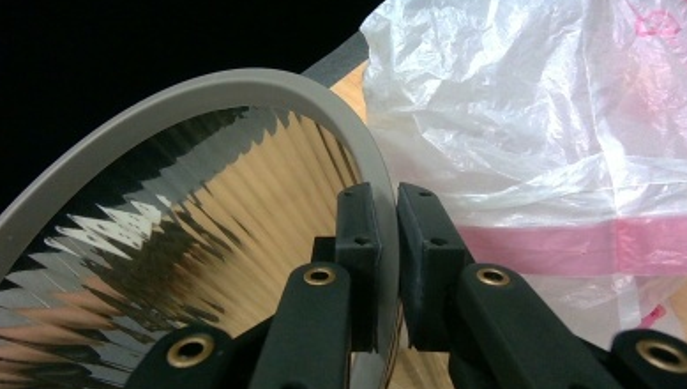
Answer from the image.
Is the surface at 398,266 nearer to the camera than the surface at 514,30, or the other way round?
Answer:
surface at 398,266
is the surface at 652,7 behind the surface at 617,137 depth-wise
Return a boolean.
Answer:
true
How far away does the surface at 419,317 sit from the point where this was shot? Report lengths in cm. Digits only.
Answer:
7.9
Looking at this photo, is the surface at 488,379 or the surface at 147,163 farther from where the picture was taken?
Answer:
surface at 147,163
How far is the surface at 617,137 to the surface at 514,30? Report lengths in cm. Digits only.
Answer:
6.0
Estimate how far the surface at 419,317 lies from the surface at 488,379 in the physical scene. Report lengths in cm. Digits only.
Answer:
1.8
